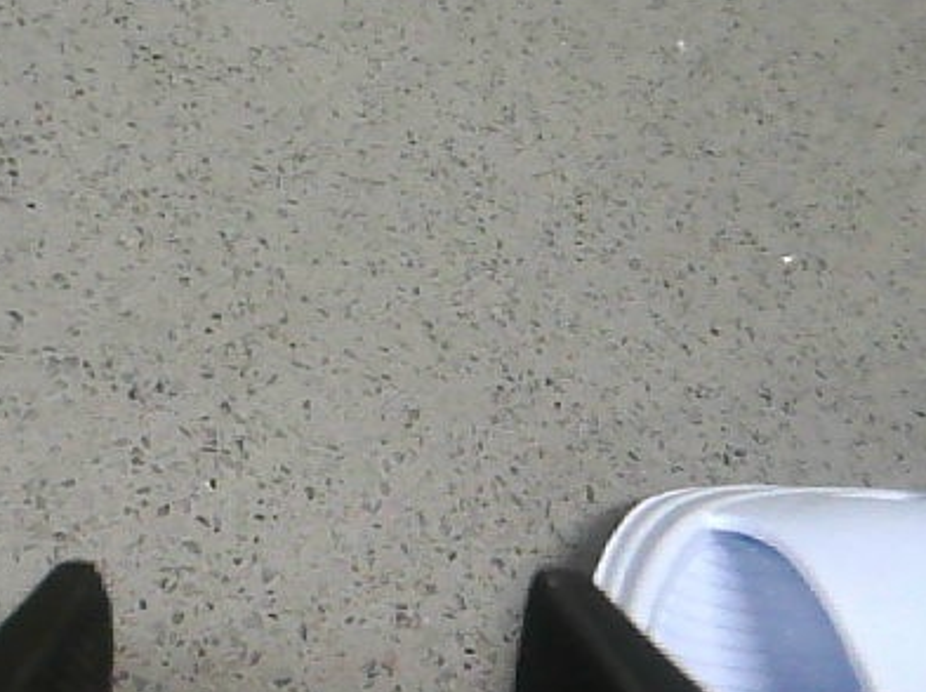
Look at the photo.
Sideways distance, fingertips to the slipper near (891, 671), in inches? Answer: My estimate is 4 inches to the right.
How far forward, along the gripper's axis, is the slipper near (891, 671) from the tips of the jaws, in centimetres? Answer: 8 centimetres along the approach axis.
